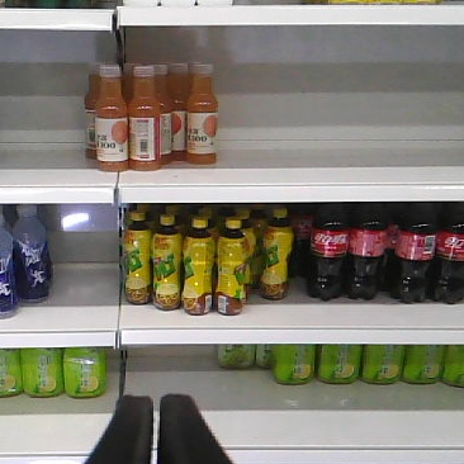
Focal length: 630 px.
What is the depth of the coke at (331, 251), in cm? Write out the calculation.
Physical size ≈ 6.2 cm
Edge pixels: (311, 250), (345, 253)
Apparent size = √((345 - 311)² + (253 - 250)²) = 34 px
Distance = focal length · physical size / apparent size = 630 · 6.2 / 34 = 114.9 cm
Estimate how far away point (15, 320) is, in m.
1.313
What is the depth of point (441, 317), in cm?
113.4
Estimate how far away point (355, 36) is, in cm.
139.1
